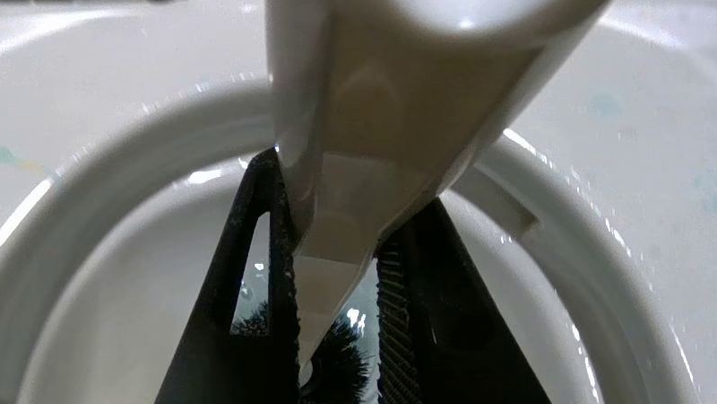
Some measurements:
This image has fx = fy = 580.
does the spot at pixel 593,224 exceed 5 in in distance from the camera Yes.
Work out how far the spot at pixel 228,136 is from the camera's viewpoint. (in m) 0.279 m.
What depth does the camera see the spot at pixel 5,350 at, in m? 0.233 m.
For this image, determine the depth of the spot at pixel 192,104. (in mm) 254 mm.
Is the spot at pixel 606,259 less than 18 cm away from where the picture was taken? No.
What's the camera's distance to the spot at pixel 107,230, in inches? 10.8 in.
